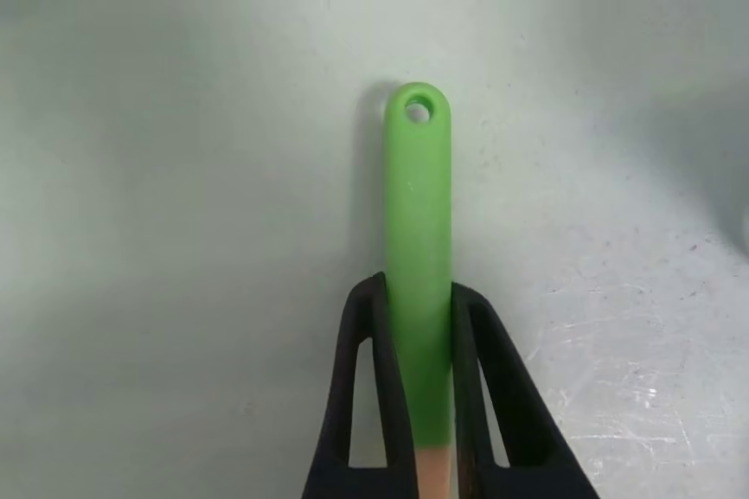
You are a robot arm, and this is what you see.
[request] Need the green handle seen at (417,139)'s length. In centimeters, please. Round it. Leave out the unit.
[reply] 8
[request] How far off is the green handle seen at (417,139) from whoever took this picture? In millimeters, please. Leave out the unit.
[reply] 116
